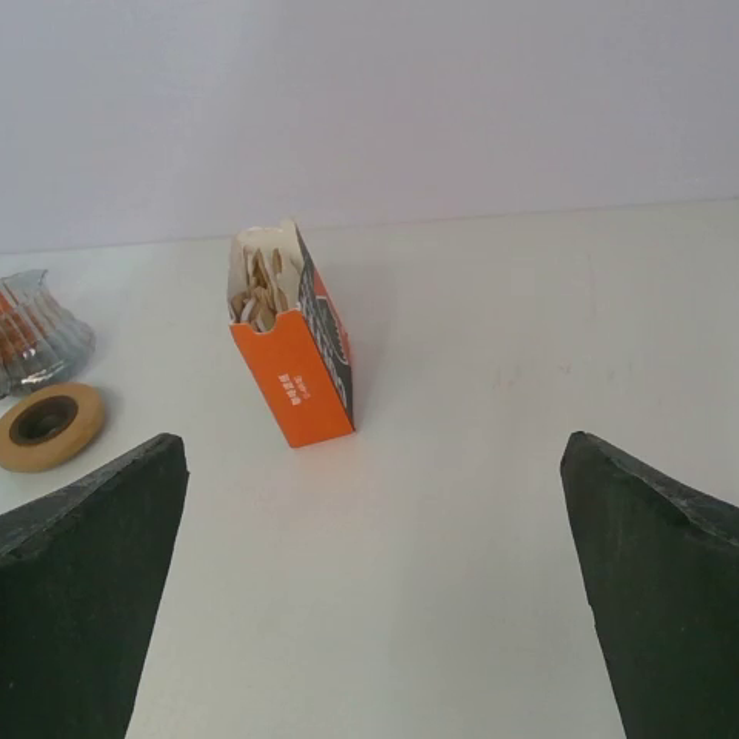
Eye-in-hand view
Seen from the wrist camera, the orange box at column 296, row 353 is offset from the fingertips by 58 millimetres left.
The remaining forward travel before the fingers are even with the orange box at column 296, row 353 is 222 millimetres.
